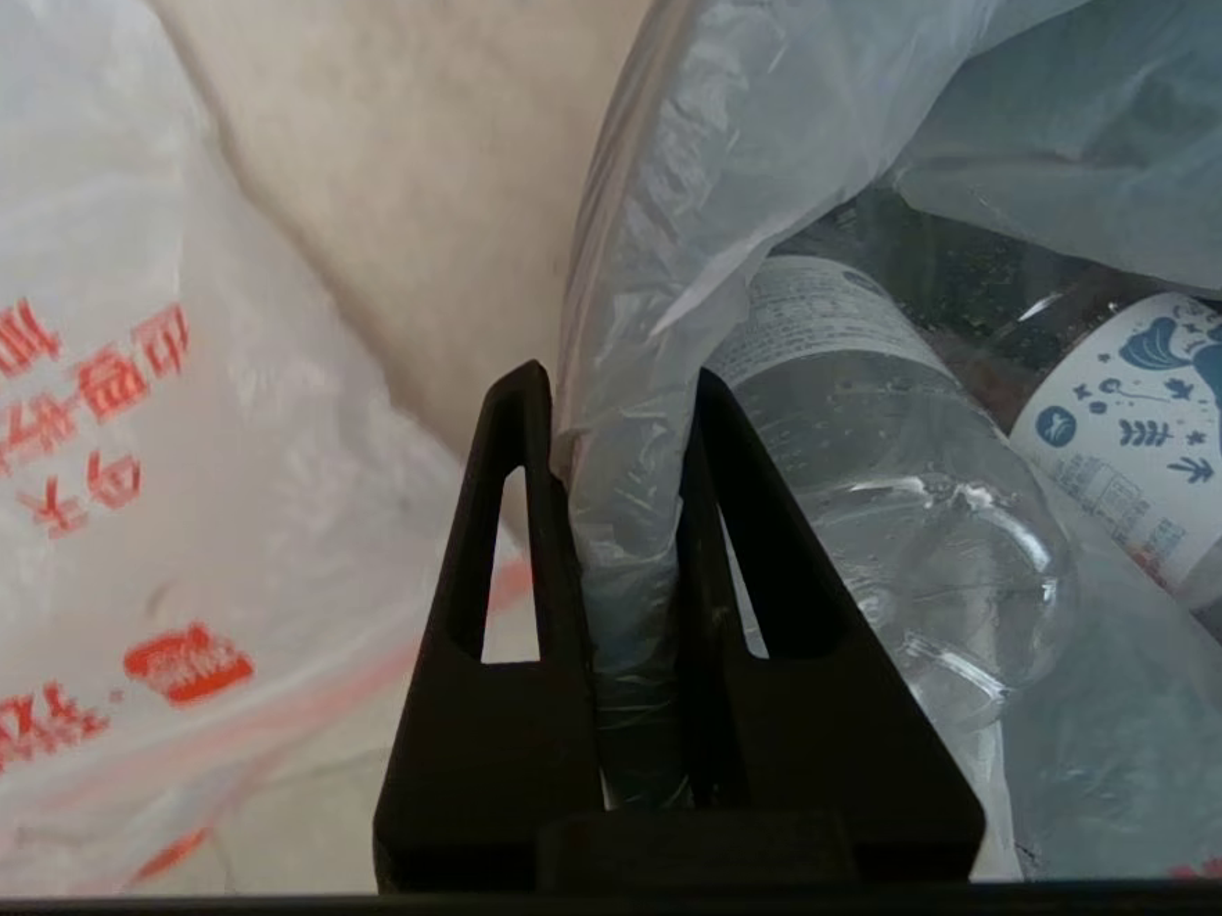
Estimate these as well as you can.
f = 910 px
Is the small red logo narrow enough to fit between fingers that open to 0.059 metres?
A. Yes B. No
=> A
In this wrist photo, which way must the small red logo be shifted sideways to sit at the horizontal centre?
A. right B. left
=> A
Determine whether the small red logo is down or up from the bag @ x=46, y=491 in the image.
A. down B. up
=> A
